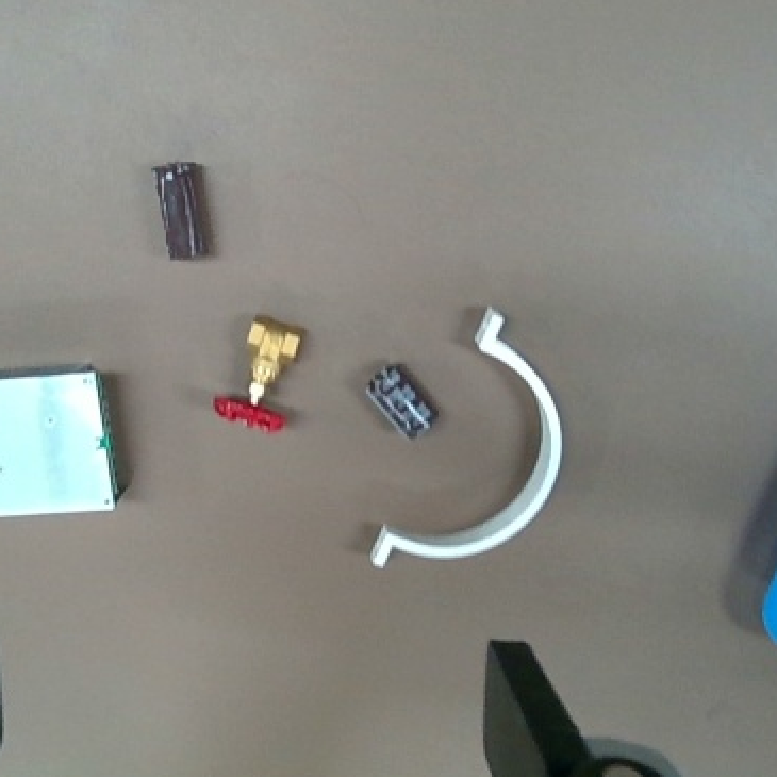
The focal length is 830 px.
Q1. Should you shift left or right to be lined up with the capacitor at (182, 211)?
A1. left

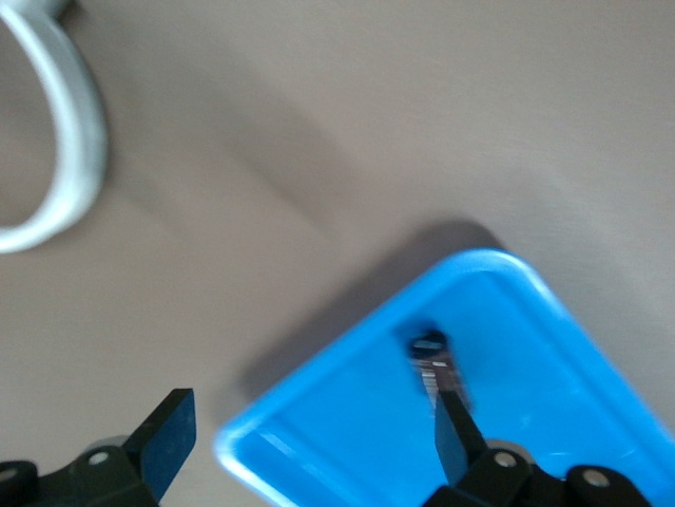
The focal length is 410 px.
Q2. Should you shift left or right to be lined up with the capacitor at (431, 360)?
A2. right

